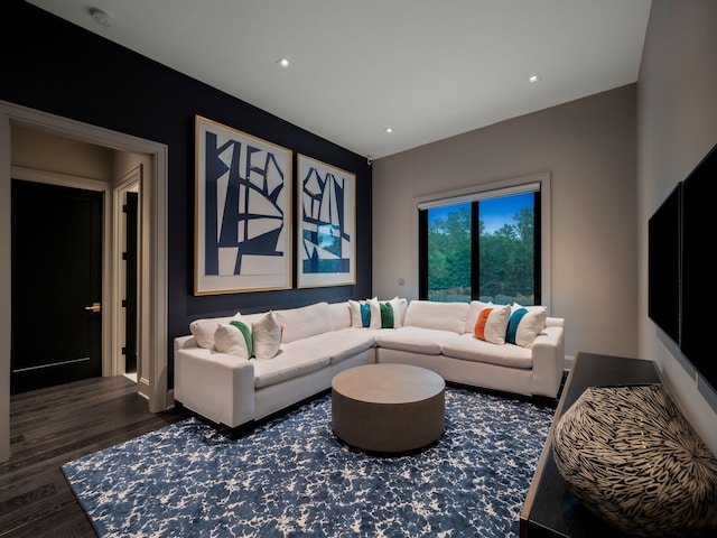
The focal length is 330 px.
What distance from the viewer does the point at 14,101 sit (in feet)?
7.41

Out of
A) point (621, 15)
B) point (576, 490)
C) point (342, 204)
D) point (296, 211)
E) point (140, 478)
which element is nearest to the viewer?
point (576, 490)

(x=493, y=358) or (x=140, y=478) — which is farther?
(x=493, y=358)

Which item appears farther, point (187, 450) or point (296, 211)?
point (296, 211)

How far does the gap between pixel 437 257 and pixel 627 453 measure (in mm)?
4271

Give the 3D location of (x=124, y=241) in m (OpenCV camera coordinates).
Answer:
(-2.91, -0.34, 4.07)

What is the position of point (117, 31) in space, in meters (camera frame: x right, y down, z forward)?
(-1.91, -1.87, 2.59)

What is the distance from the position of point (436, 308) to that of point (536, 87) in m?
2.79

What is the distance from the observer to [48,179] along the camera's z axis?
3590 mm

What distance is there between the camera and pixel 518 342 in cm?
340

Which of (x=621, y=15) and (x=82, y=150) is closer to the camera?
(x=621, y=15)

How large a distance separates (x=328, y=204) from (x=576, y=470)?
4243 millimetres

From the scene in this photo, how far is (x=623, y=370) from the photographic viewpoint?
2254 mm

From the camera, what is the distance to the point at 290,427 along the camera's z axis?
2680 mm

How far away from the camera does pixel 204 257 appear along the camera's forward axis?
3.28 m

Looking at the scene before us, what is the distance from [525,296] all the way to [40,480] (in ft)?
15.8

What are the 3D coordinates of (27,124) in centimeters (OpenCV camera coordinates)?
(-236, -102, 233)

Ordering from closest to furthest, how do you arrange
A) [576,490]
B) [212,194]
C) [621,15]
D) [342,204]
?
[576,490] < [621,15] < [212,194] < [342,204]

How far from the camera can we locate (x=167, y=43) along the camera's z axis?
2.73m

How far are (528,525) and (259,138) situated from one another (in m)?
4.00

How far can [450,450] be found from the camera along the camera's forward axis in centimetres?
233

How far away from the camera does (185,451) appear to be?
2.34 meters

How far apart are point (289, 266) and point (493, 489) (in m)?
3.10
